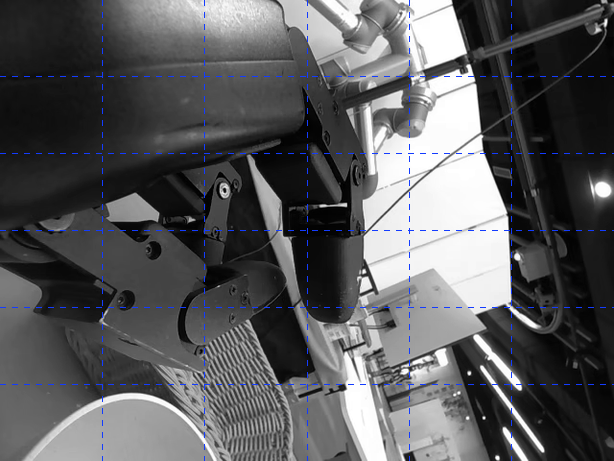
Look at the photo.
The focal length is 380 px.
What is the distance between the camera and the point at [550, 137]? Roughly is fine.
3.4 metres
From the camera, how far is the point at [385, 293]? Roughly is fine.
1.7 metres
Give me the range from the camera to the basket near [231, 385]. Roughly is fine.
0.5 metres
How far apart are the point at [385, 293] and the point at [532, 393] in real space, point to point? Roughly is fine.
4.4 metres
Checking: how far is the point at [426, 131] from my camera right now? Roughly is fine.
1.9 metres
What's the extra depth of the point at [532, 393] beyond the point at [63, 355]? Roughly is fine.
4.5 metres
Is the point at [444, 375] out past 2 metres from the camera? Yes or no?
yes
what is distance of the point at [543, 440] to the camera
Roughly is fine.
4.9 metres
